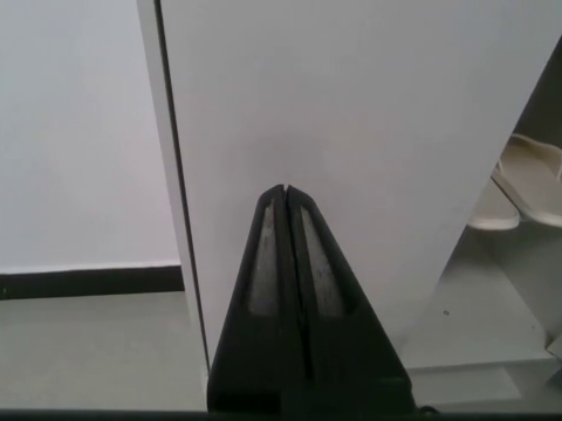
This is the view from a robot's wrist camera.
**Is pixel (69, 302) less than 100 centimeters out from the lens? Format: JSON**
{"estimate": true}

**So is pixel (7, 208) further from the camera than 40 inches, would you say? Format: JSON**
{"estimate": false}

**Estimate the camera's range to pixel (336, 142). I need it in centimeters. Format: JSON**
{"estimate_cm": 26.2}

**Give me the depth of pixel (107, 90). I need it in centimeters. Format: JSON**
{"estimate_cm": 50.3}

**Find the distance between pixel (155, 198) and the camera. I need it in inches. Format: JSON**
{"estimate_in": 24.7}

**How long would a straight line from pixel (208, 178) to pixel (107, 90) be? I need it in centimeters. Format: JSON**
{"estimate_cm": 33.6}

